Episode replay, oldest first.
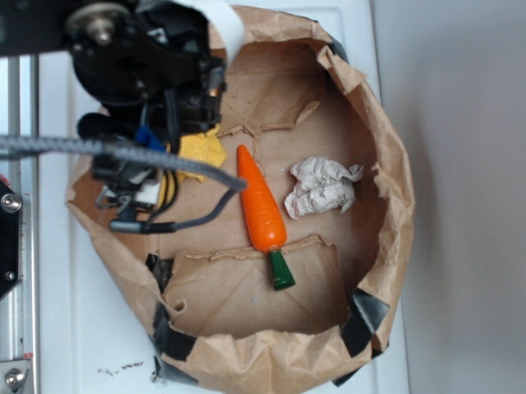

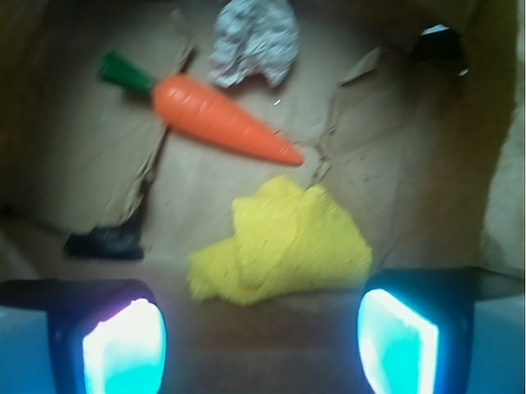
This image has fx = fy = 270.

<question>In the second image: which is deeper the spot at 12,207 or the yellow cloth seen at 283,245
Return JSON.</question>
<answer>{"value": "spot at 12,207"}</answer>
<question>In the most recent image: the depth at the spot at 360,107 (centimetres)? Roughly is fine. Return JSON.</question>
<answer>{"value_cm": 18}</answer>
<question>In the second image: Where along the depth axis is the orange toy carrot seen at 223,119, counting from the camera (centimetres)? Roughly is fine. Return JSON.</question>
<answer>{"value_cm": 16}</answer>
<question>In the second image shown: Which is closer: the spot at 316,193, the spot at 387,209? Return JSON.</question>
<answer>{"value": "spot at 316,193"}</answer>
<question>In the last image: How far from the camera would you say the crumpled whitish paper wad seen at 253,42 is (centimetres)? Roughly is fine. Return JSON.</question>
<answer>{"value_cm": 15}</answer>
